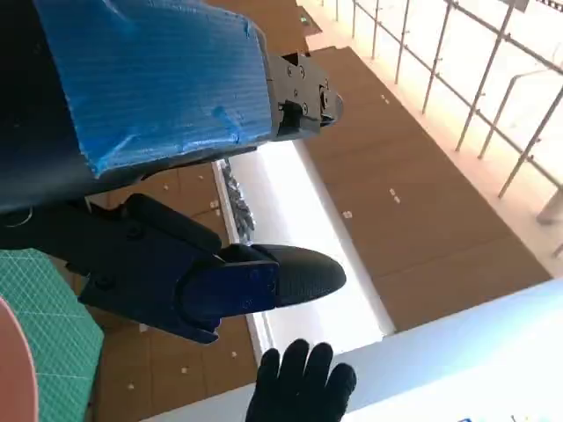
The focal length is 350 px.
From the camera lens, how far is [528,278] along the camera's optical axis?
5.817 ft

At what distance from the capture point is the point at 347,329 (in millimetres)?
2010

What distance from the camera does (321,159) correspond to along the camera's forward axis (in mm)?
2513

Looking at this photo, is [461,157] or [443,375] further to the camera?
[461,157]

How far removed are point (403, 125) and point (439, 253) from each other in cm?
113.3

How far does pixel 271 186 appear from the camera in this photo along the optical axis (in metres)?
2.814

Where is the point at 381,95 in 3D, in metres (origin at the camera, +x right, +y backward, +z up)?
(0.847, -2.888, 0.991)

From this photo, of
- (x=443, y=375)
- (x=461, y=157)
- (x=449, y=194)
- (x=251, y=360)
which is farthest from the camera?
(x=461, y=157)

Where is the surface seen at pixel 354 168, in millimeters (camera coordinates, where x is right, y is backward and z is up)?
(514, -2413, 314)

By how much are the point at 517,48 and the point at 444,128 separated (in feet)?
2.528

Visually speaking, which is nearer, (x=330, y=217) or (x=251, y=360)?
(x=251, y=360)

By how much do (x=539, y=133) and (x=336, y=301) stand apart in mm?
1842

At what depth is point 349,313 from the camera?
2.064 meters

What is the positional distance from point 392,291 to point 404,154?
106.3cm

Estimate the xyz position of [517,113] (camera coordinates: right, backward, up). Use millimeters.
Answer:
(1748, -2517, 733)

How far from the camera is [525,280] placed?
5.789 feet

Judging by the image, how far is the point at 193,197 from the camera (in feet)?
7.864

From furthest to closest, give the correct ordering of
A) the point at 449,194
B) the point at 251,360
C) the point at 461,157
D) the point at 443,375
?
the point at 461,157
the point at 449,194
the point at 251,360
the point at 443,375

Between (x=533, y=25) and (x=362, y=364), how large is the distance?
8.635 ft

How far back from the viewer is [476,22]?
270.2cm

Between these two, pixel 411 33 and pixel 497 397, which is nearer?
pixel 497 397

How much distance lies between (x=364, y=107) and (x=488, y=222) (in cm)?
133.4

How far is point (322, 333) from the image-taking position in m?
2.023
